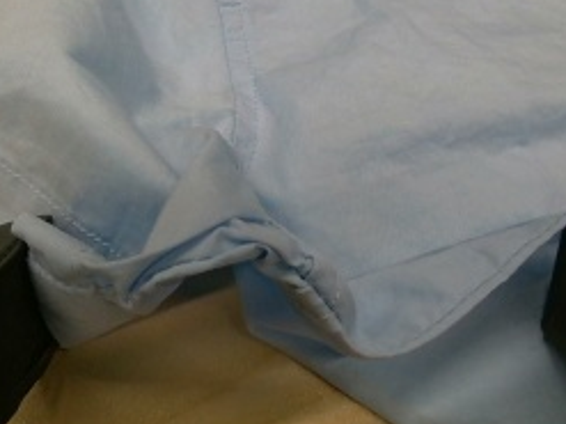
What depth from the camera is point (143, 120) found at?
102mm

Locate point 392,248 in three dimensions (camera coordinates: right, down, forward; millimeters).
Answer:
(20, 7, 93)

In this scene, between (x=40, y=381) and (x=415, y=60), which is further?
(x=415, y=60)

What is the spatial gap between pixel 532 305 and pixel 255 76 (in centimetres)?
7.1

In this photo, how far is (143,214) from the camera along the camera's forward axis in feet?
0.298

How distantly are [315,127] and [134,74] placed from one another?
4.1 cm

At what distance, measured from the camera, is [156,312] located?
88 mm

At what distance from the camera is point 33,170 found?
0.304ft

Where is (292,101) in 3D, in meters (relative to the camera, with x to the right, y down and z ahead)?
(0.002, -0.023, 0.104)

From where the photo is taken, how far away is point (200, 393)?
8.3 cm

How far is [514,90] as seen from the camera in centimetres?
10.7

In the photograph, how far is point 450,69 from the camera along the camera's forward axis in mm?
111

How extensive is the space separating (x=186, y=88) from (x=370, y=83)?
0.039 metres

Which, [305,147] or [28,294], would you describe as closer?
[28,294]

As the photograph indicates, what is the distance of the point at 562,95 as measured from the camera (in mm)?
107

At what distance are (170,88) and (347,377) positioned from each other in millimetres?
69

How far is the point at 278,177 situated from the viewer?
0.320 feet

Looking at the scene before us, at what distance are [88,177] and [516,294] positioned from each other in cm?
8.1

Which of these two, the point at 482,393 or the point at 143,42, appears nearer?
the point at 482,393

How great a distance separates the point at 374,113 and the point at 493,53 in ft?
0.113

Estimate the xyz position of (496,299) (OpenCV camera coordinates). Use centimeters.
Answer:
(3.8, 1.5, 9.0)
